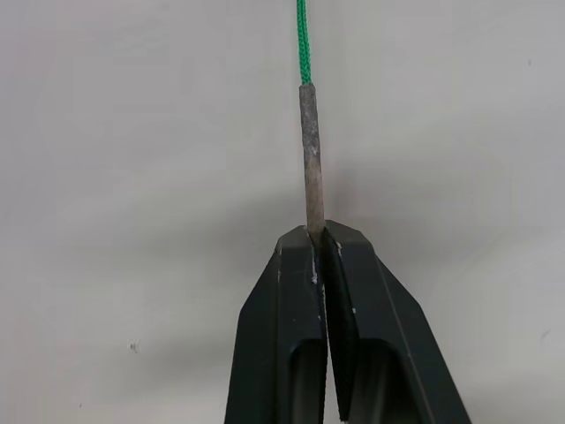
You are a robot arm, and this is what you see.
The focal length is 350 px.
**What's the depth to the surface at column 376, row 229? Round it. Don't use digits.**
four inches

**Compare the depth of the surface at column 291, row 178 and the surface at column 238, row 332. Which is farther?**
the surface at column 291, row 178

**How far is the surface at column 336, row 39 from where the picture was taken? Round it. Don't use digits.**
four inches

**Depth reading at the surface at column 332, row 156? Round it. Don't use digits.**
four inches

